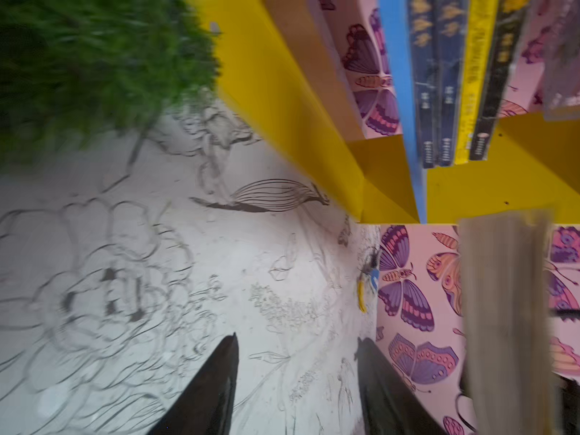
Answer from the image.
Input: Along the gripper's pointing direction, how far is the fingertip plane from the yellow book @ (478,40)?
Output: 9.4 centimetres
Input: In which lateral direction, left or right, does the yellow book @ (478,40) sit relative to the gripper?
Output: Right
